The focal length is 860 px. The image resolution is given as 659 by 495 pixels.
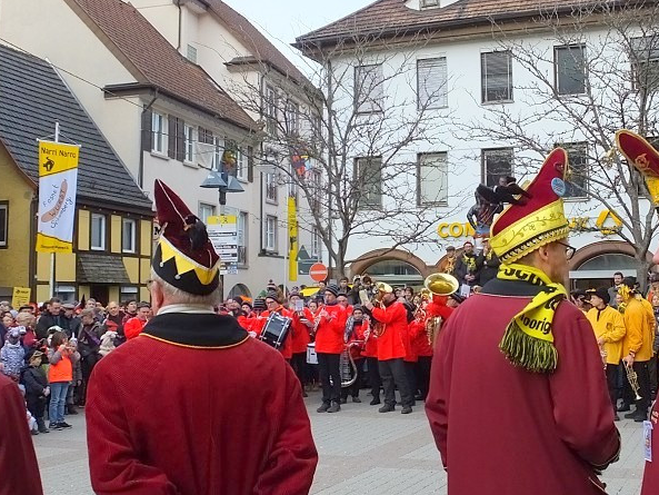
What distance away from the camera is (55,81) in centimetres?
3151

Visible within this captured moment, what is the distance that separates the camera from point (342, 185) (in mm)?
26536

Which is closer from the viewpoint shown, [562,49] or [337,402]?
[337,402]

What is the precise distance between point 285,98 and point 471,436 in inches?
931

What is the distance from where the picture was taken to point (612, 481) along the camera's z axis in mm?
8608

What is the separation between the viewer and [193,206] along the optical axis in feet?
114

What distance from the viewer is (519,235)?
12.5ft

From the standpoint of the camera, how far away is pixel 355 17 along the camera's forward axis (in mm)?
32769

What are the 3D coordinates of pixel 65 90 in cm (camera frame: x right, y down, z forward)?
(-939, -561, 3177)

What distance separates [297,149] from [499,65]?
9175 millimetres

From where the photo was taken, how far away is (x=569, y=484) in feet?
10.8

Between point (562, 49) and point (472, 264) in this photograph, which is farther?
point (562, 49)

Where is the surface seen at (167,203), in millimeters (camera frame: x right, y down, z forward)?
(-602, -167, 3299)

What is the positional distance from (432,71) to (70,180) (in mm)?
15235

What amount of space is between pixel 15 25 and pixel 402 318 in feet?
81.3

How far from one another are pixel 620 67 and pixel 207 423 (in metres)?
24.0

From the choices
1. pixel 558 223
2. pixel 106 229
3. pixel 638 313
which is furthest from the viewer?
pixel 106 229

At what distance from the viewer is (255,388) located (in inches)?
124

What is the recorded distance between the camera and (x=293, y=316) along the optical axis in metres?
16.8

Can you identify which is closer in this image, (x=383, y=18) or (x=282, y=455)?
(x=282, y=455)

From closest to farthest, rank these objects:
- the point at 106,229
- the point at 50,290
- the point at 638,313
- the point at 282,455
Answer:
the point at 282,455 → the point at 638,313 → the point at 50,290 → the point at 106,229

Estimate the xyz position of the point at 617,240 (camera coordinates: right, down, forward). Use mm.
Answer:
(9527, -218, 27822)

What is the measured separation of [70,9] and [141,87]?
4523 millimetres
